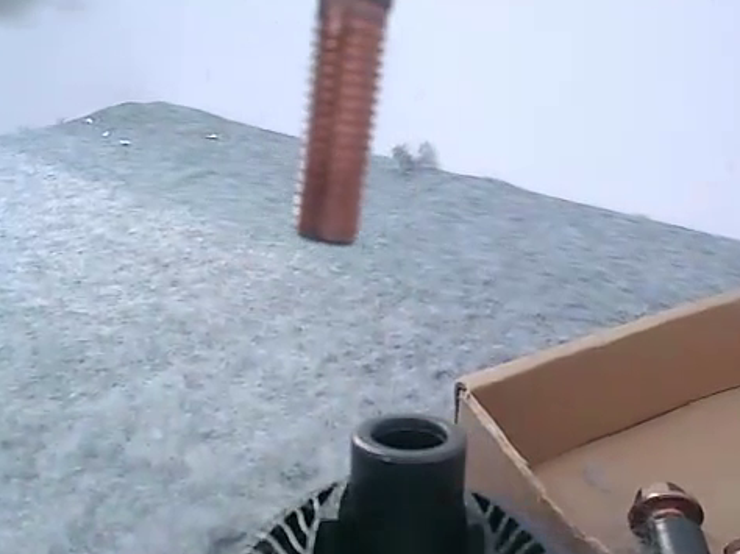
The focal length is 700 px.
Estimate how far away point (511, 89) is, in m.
0.456
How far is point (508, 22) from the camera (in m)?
0.439
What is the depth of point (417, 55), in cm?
48.7
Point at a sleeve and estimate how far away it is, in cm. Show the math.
Location: (405, 473)
Edges: (345, 532), (464, 532)
Span in the image = 464 - 345 = 119 px
Real span ≈ 2.1 cm
Depth = focal length · real span / span in the image = 700 · 2.1 / 119 = 12.4 cm
